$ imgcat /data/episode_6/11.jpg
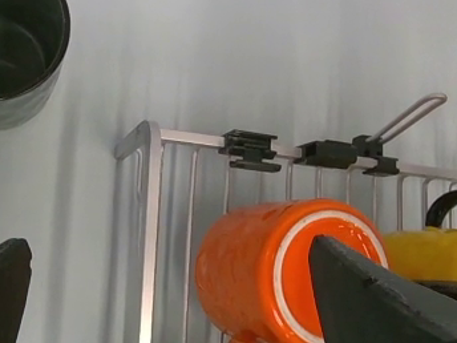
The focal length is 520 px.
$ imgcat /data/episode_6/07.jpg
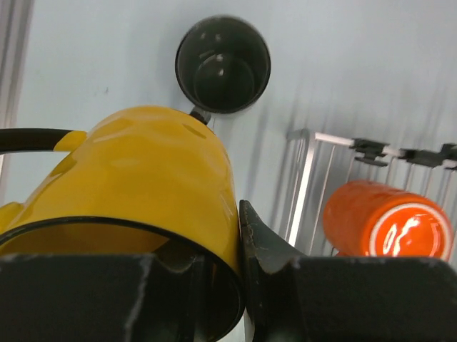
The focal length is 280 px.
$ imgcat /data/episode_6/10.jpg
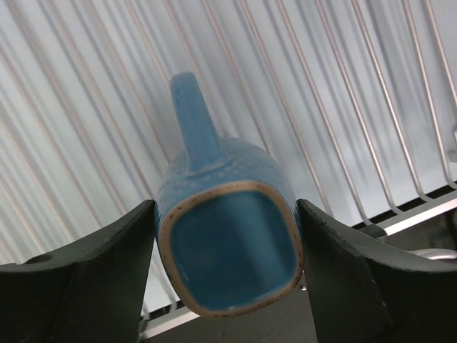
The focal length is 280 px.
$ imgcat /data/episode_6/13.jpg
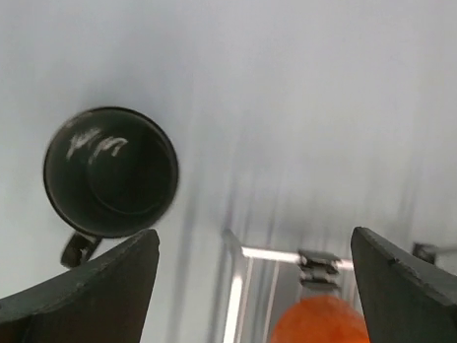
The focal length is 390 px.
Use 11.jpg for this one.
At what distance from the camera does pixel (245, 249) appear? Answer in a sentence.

The camera is separated from pixel (245, 249) by 27.7 centimeters.

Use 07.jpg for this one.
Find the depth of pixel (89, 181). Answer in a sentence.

Seen from the camera, pixel (89, 181) lies at a depth of 8.5 centimeters.

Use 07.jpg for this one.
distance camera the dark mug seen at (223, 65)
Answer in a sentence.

Seen from the camera, the dark mug seen at (223, 65) lies at a depth of 33.7 centimeters.

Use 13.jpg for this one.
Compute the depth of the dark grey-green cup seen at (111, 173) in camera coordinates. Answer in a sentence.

The camera depth at the dark grey-green cup seen at (111, 173) is 34.7 centimeters.

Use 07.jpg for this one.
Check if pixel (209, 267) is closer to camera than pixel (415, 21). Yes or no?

Yes.

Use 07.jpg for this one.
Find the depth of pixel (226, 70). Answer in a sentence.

From the lens, pixel (226, 70) is about 33.9 centimeters away.

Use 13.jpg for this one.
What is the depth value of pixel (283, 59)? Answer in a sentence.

The estimated depth of pixel (283, 59) from the camera is 36.2 centimeters.

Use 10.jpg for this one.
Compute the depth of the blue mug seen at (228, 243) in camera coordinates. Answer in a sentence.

The distance from the camera to the blue mug seen at (228, 243) comes out to 10.4 centimeters.

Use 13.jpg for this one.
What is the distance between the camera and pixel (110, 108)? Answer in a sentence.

In camera coordinates, pixel (110, 108) has a depth of 26.8 centimeters.

